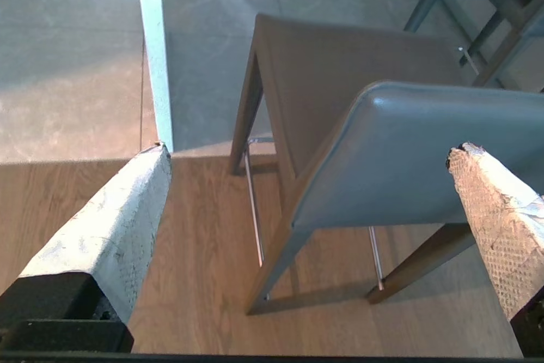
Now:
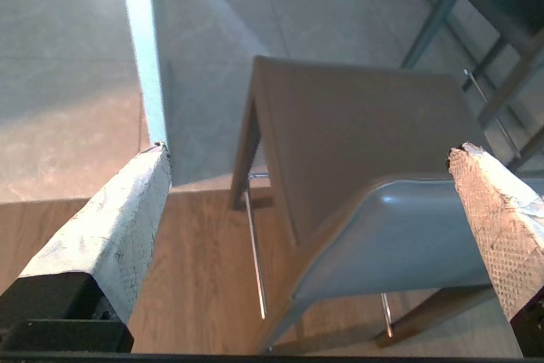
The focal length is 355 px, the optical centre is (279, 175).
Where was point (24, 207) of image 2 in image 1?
[30, 167]
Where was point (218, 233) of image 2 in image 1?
[218, 196]
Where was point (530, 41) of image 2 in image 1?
[521, 10]
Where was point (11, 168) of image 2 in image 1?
[17, 131]
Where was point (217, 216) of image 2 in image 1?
[217, 181]
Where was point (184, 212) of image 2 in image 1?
[185, 176]
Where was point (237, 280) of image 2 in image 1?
[236, 240]
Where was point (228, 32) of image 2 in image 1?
[228, 6]
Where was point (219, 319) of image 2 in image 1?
[219, 274]
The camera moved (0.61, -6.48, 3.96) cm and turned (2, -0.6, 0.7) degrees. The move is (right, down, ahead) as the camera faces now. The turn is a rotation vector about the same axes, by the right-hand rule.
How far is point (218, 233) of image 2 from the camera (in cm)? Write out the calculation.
Same point in image 1: (218, 196)
Lens distortion: small
With the camera's turn undone = (218, 196) rotated by (-2, 0.6, -0.7) degrees = (222, 209)
Disparity in y = 209 - 233 = -24 px
Pixels from centre = 209 - 175 = 34 px
Depth = (focal length * move down - pixels from centre * move ahead) / disparity = (355 * (-6.48) - 34 * 3.96) / (-24) = (-2300.4 - 134.64) / (-24) = -2435.04 / (-24) = 101.5 cm
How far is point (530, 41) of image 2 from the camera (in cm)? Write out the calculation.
Same point in image 1: (521, 10)
Lens distortion: small
With the camera's turn undone = (521, 10) rotated by (-2, 0.6, -0.7) degrees = (521, 21)
Disparity in y = 21 - 41 = -20 px
Pixels from centre = 21 - 175 = -154 px
Depth = (focal length * move down - pixels from centre * move ahead) / disparity = (355 * (-6.48) - (-154) * 3.96) / (-20) = (-2300.4 - (-609.84)) / (-20) = -1690.56 / (-20) = 84.5 cm
